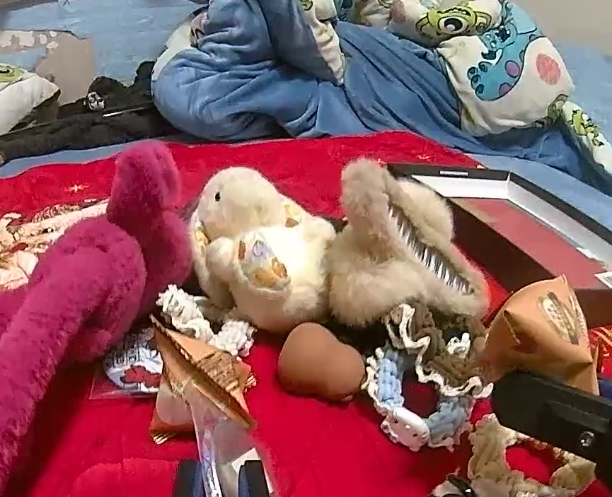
the point at column 208, row 418 distance from viewpoint ... 13.9 cm
dist the point at column 540, row 158 to the point at column 467, row 107 ... 23.5 cm
farther item, the point at column 540, row 158 vs the point at column 302, row 469 ... The point at column 540, row 158
the point at column 320, row 313 depth value ... 22.3 cm
camera range to the point at column 102, row 338 ... 17.8 cm
nearer of the point at column 304, row 239 and the point at column 467, row 107 ... The point at column 304, row 239
